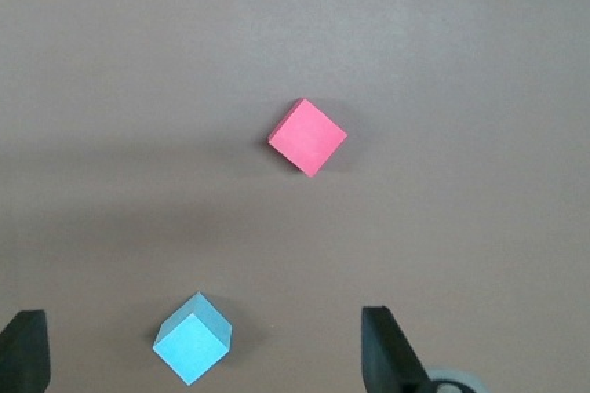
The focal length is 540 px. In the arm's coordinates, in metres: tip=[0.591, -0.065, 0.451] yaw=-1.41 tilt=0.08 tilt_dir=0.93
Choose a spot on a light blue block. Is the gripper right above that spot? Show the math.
Light blue block: at (193, 338)
Where the gripper would land: (249, 148)
Offset right in the image ≈ -0.061 m
Offset up in the image ≈ -0.199 m
Image right, in the arm's axes = (cos(yaw), sin(yaw)) = (cos(-1.41), sin(-1.41)) = (0.160, -0.987)
Image up, in the arm's axes = (-sin(yaw), cos(yaw)) = (0.987, 0.160)
Move = offset right · image right + offset up · image up = -0.061 · (0.160, -0.987) + (-0.199) · (0.987, 0.160) = (-0.206, 0.028) m
Goal = tip + move = (0.591, -0.065) + (-0.206, 0.028) = (0.385, -0.037) m
Distance to move = √((-0.206)² + 0.028²) = 0.208 m
Lined up (within 0.02 m)? 0.208 ≥ 0.02, so no
